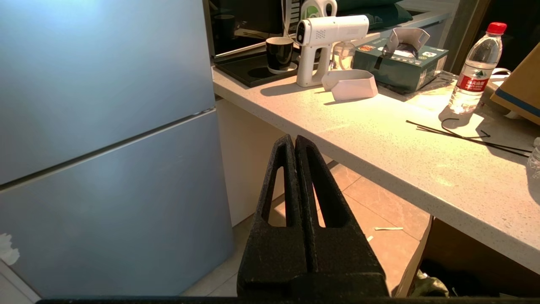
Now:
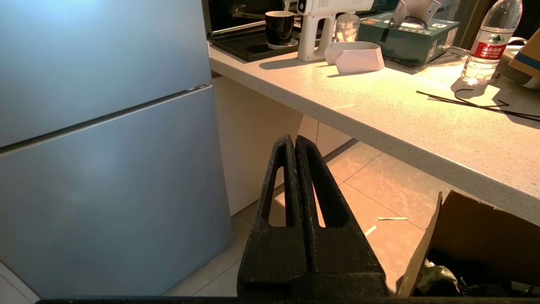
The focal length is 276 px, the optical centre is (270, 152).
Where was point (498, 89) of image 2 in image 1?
[481, 118]
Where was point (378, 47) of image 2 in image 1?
[371, 76]
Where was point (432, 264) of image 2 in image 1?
[425, 275]
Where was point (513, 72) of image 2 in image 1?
[495, 104]
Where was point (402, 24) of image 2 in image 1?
[395, 52]
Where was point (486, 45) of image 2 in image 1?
[470, 79]
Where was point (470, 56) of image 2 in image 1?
[456, 87]
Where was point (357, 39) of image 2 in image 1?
[353, 63]
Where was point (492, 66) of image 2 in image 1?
[476, 97]
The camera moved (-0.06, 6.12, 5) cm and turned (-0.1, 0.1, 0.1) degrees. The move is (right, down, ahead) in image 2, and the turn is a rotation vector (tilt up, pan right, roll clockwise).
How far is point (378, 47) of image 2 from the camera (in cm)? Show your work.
Match in image 1: (371, 76)
Lens distortion: small
Without the rotation = (371, 76) rotated by (0.1, -0.1, -0.1) degrees = (370, 75)
Shift in y = 75 − 47 = 28 px
Pixels from centre = 75 − 152 = -77 px
Depth = (focal length × move down − pixels from centre × move ahead) / shift = (276 × 6.12 − (-77) × 5) / 28 = (1689.12 − (-385)) / 28 = 2074.12 / 28 = 74.1 cm
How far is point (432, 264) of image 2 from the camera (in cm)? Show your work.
Match in image 1: (425, 275)
Lens distortion: small
Without the rotation = (425, 275) rotated by (0.1, -0.1, -0.1) degrees = (424, 274)
Shift in y = 274 − 264 = 10 px
Pixels from centre = 274 − 152 = 122 px
Depth = (focal length × move down − pixels from centre × move ahead) / shift = (276 × 6.12 − 122 × 5) / 10 = (1689.12 − 610) / 10 = 1079.12 / 10 = 107.9 cm
